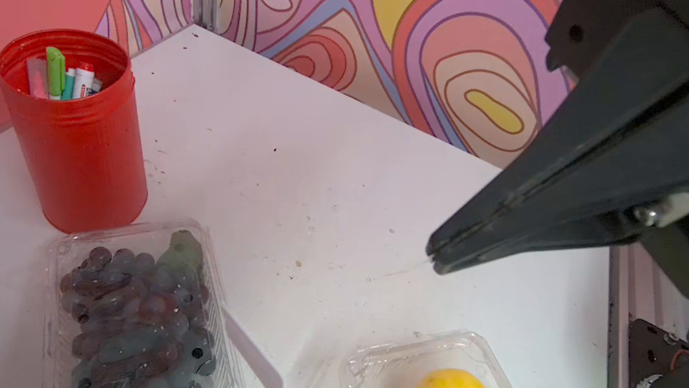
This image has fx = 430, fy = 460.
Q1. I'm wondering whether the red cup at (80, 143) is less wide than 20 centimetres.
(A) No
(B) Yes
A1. B

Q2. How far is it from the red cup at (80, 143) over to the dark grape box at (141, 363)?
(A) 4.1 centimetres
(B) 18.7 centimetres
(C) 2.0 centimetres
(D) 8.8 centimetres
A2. B

